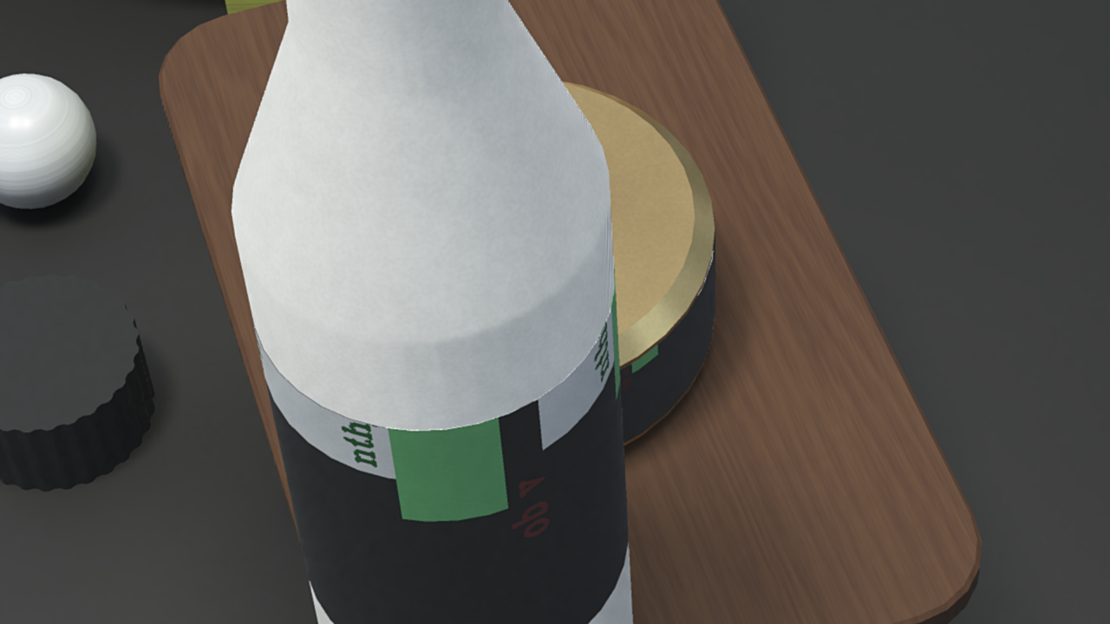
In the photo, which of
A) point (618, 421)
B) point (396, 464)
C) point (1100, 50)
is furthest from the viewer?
point (1100, 50)

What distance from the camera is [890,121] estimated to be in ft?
2.840

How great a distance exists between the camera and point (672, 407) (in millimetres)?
592

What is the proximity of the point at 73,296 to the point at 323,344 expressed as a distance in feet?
1.220

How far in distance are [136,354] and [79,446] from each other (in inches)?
1.17

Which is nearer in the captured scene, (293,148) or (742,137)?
(293,148)

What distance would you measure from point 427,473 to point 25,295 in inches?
14.32

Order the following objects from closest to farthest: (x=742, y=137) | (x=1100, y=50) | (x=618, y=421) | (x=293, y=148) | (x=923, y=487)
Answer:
(x=293, y=148) → (x=618, y=421) → (x=923, y=487) → (x=742, y=137) → (x=1100, y=50)

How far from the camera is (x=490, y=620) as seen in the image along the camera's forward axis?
0.501 metres

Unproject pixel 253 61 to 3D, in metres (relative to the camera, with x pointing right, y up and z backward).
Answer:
(-0.070, 0.058, -0.665)

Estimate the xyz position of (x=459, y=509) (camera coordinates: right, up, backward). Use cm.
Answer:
(-1.6, -3.2, -47.3)

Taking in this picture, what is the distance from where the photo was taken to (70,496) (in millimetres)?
796

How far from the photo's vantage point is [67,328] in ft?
2.612

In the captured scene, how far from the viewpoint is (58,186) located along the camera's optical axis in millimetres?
841

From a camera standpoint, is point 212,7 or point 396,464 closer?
point 396,464

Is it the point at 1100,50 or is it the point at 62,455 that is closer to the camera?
the point at 62,455

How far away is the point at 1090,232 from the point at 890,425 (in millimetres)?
262

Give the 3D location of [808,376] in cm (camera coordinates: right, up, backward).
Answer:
(5.3, -1.3, -60.1)

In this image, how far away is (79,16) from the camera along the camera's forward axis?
91.0 centimetres

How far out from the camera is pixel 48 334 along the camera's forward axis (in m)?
0.795

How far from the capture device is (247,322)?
61.8cm

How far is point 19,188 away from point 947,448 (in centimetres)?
27.7

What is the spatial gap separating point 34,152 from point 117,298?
0.195ft
